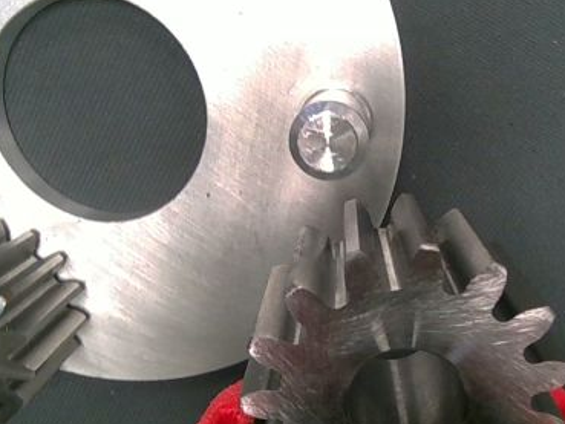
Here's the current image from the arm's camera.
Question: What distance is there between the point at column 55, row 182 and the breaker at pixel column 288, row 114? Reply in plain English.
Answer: I can't tell, because I don't see any breaker.

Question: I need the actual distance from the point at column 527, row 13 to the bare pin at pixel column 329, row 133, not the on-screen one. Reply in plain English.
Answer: Close to 5.0cm.

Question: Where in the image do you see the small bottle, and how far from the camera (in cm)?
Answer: There isn't a small bottle in this view.

